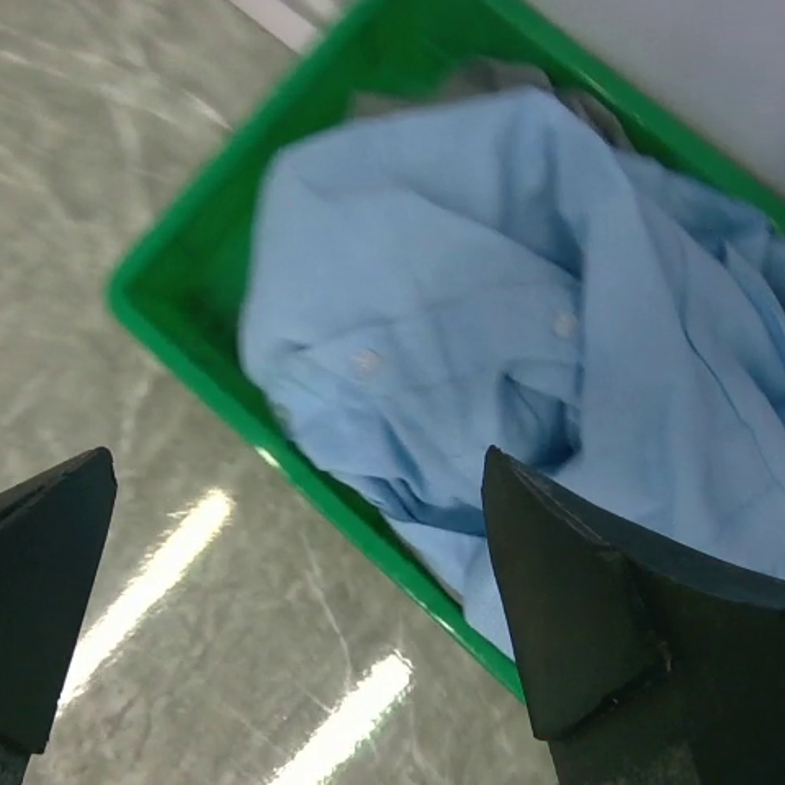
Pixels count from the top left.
the blue cloth near (479, 277) lateral displacement - right 7cm
